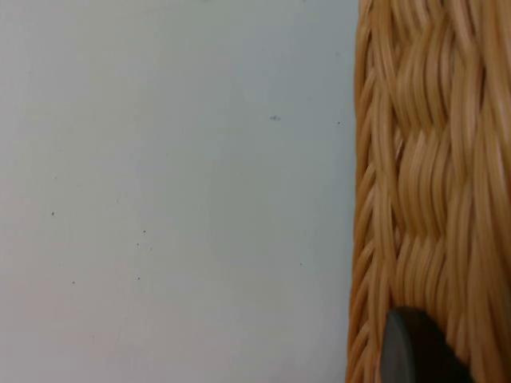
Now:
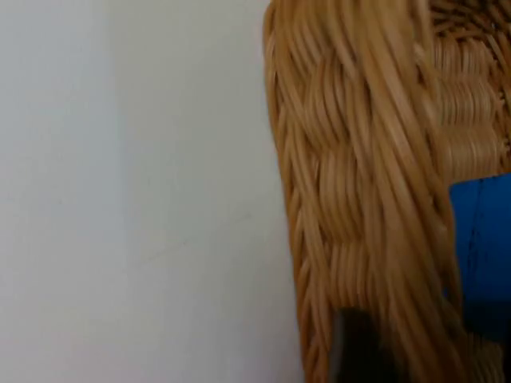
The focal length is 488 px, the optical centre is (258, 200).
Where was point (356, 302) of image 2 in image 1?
moved
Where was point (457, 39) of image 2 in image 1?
out of view
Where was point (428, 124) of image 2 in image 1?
out of view
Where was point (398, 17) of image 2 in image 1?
out of view
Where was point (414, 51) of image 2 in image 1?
out of view
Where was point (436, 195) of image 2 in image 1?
out of view
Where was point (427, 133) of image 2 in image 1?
out of view
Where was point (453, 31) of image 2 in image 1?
out of view
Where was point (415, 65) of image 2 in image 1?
out of view
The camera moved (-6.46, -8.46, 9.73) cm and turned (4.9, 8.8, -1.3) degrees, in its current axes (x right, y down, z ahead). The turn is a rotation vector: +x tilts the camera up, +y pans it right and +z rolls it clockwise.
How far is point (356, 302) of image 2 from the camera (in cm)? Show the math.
Match in image 1: it moved, so can't triangulate
Estimated depth ≈ 13.0 cm
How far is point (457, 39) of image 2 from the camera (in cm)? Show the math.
Match in image 1: out of view, so can't triangulate
Estimated depth ≈ 18.5 cm
